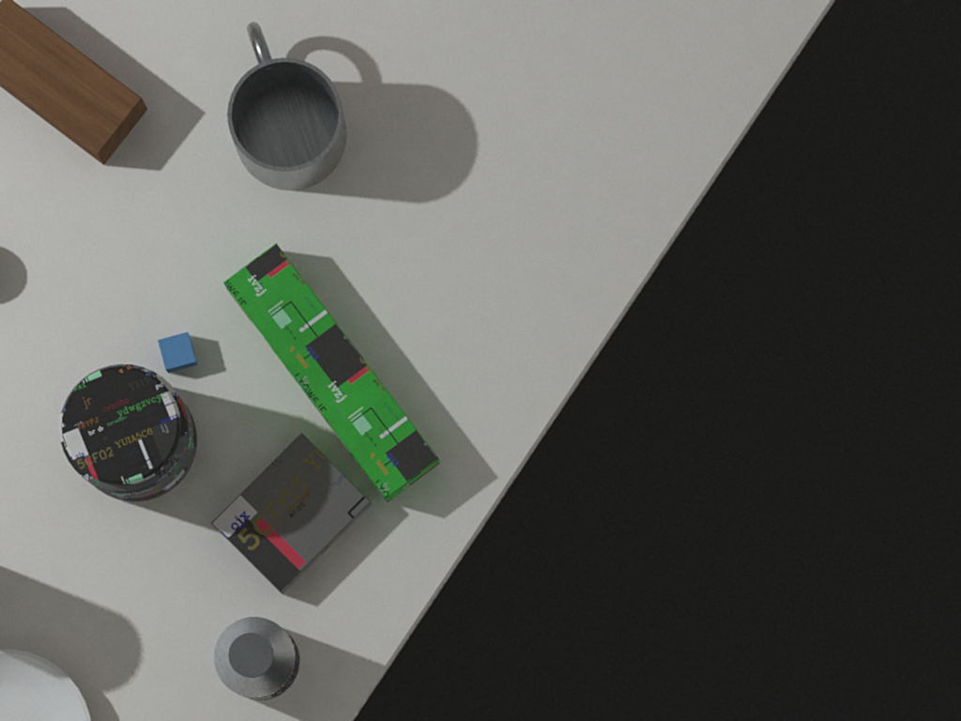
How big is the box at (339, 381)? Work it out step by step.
Actual span ≈ 19.4 cm
Opposite edges: (249, 262), (414, 481)
Span in pixels = √((414 - 249)² + (481 - 262)²) = 274 px
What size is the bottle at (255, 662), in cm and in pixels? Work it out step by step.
Actual span ≈ 5.4 cm
Opposite edges: (239, 694), (275, 623)
Span in pixels = √((275 - 239)² + (694 - 623)²) = 80 px
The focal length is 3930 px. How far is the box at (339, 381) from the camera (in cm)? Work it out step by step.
Depth = focal length × actual span / span in pixels = 3930 × 19.4 / 274 = 278.3 cm
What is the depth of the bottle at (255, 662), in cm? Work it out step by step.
Depth = focal length × actual span / span in pixels = 3930 × 5.4 / 80 = 265.3 cm
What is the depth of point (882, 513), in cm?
365.3
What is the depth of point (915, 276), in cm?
367.7
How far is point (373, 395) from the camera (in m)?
2.762
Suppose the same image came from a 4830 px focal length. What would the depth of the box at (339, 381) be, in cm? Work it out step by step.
Depth = focal length × actual span / span in pixels = 4830 × 19.4 / 274 = 342.0 cm
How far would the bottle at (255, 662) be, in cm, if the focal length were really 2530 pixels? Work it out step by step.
Depth = focal length × actual span / span in pixels = 2530 × 5.4 / 80 = 170.8 cm
